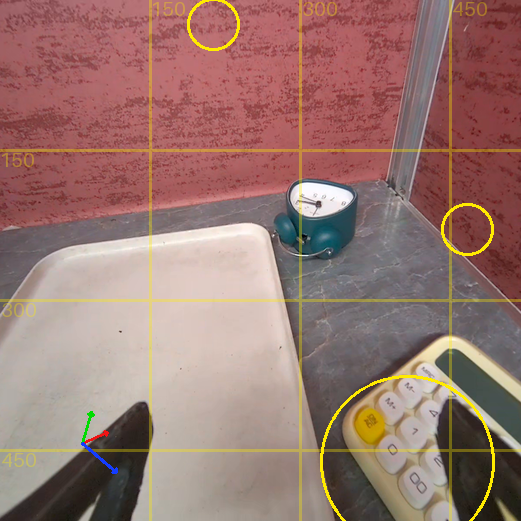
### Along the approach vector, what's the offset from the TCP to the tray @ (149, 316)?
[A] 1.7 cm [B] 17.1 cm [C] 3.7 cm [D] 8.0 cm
[B]

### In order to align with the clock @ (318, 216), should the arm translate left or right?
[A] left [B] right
[B]

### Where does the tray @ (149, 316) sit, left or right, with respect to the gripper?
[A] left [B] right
[A]

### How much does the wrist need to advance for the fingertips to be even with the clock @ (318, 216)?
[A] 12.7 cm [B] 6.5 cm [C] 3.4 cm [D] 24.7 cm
[D]

